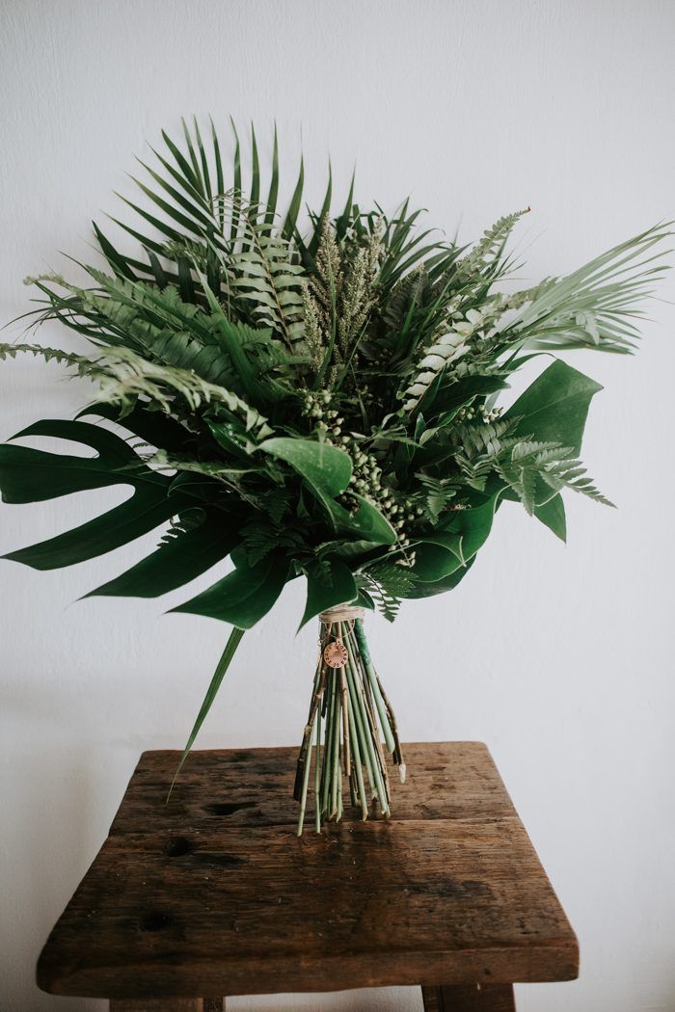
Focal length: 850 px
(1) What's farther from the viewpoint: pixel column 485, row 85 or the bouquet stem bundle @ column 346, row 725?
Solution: pixel column 485, row 85
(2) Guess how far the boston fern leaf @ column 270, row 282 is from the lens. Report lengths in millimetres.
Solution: about 621 mm
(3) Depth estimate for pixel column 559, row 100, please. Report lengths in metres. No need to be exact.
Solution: about 0.86 m
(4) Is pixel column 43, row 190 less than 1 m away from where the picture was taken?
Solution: yes
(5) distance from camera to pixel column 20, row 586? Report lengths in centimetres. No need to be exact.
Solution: about 89 cm
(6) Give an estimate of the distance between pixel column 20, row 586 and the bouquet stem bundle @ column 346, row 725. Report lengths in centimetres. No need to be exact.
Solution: about 40 cm
